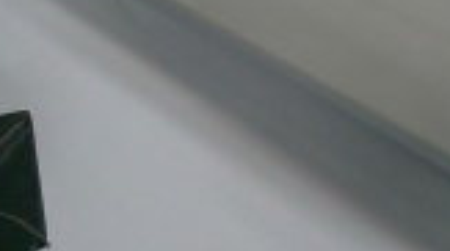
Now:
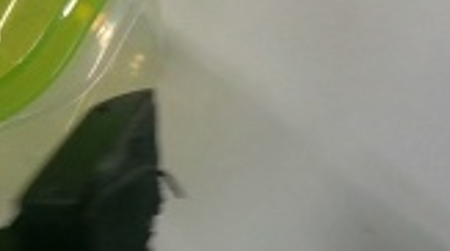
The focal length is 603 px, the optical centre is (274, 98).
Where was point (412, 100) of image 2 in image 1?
out of view
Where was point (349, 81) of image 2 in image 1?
out of view
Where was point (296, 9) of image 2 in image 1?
out of view
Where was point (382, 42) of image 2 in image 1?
out of view
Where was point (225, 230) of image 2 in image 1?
out of view
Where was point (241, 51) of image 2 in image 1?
out of view
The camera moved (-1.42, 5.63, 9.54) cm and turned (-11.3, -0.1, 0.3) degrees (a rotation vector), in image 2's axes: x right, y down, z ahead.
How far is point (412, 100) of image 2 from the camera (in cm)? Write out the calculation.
In image 1: out of view, so can't triangulate
Estimated depth ≈ 15.8 cm
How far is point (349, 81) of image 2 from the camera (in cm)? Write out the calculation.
In image 1: out of view, so can't triangulate
Estimated depth ≈ 16.4 cm
